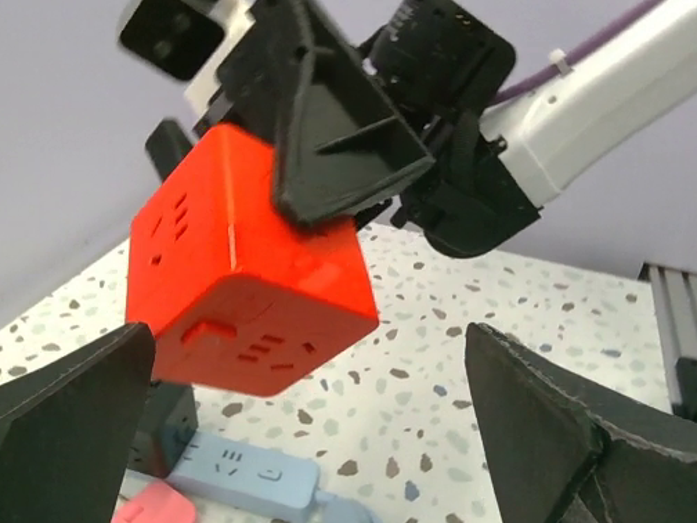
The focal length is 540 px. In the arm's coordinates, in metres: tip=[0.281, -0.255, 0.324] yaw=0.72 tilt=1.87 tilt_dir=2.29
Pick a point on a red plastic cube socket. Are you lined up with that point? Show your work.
Red plastic cube socket: at (249, 302)
Spot straight below the gripper: below the picture
Offset right in the picture ≈ -0.015 m
Offset up in the picture ≈ 0.004 m
Picture right, in the arm's axes = (cos(yaw), sin(yaw)) = (cos(0.72), sin(0.72)) = (0.752, 0.659)
Picture up, in the arm's axes = (-sin(yaw), cos(yaw)) = (-0.659, 0.752)
Move = offset right * picture right + offset up * picture up = -0.015 * (0.752, 0.659) + 0.004 * (-0.659, 0.752) = (-0.014, -0.007) m
Target = tip + move = (0.281, -0.255) + (-0.014, -0.007) = (0.267, -0.262) m
Distance to move = sqrt((-0.014)^2 + (-0.007)^2) = 0.016 m
Lined up (within 0.02 m)? 0.016 < 0.02, so yes
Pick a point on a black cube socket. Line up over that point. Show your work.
Black cube socket: at (169, 424)
Spot straight below the gripper: below the picture
Offset right in the picture ≈ -0.112 m
Offset up in the picture ≈ 0.170 m
Picture right, in the arm's axes = (cos(yaw), sin(yaw)) = (cos(0.72), sin(0.72)) = (0.752, 0.659)
Picture up, in the arm's axes = (-sin(yaw), cos(yaw)) = (-0.659, 0.752)
Move = offset right * picture right + offset up * picture up = -0.112 * (0.752, 0.659) + 0.170 * (-0.659, 0.752) = (-0.196, 0.054) m
Target = tip + move = (0.281, -0.255) + (-0.196, 0.054) = (0.085, -0.201) m
Distance to move = sqrt((-0.196)^2 + 0.054^2) = 0.203 m
Lined up to begin with (within 0.02 m)? 0.203 >= 0.02, so no
